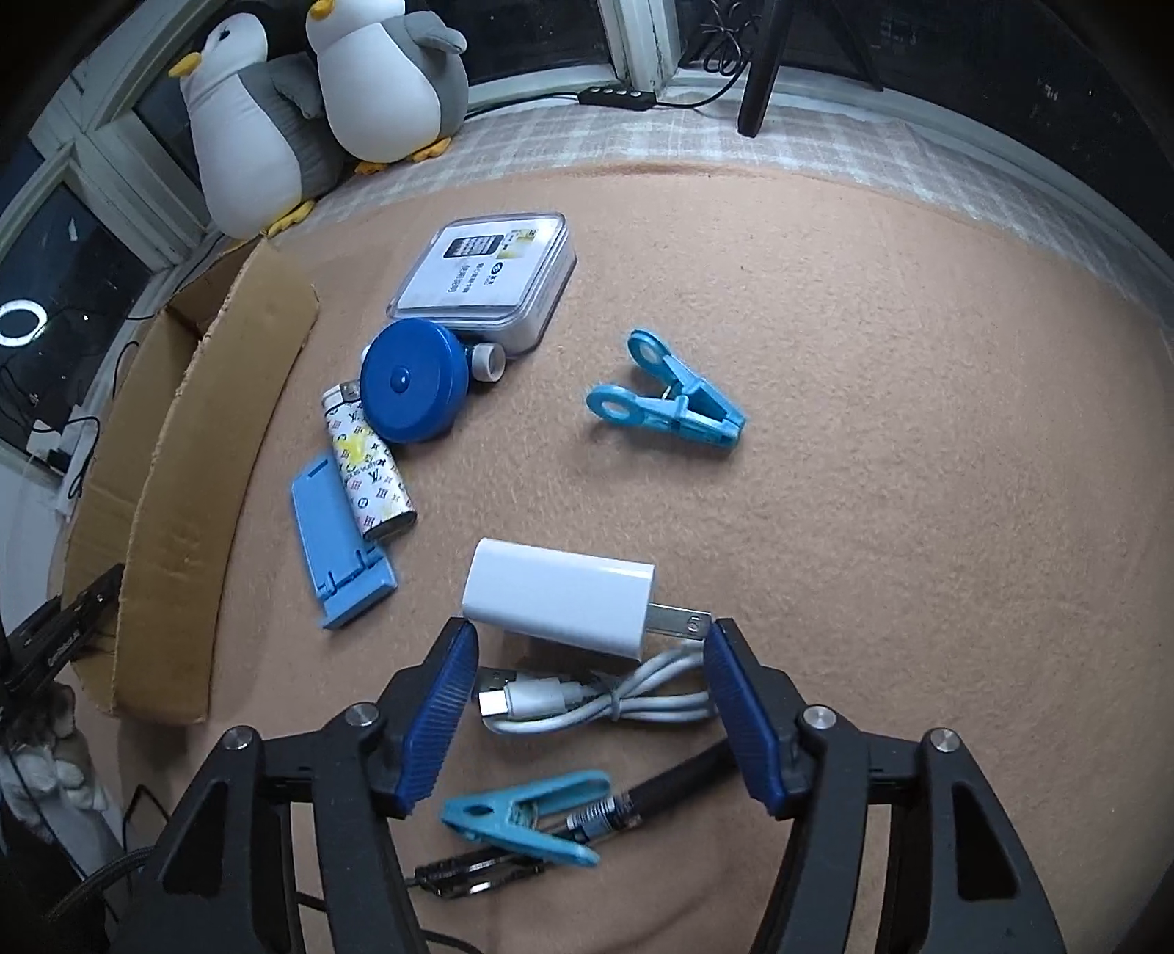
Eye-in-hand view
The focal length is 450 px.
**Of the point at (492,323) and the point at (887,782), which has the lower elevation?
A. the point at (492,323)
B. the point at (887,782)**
A.

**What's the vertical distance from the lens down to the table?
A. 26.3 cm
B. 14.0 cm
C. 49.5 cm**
B.

